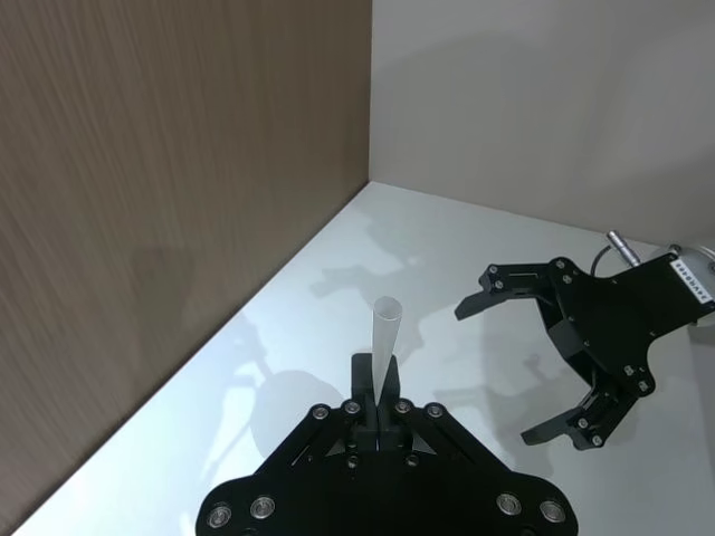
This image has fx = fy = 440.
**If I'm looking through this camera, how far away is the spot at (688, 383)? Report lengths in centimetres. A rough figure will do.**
It's 47 centimetres away.

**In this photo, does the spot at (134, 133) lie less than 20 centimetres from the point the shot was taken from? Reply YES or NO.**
NO

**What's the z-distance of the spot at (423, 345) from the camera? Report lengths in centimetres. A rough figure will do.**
The camera is 50 centimetres from the spot at (423, 345).

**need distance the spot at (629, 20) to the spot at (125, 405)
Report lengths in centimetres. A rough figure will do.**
Roughly 72 centimetres in a straight line.

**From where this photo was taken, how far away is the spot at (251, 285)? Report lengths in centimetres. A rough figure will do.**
I'd estimate 57 centimetres.

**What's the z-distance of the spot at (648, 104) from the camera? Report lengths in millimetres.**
Its depth is about 580 millimetres.

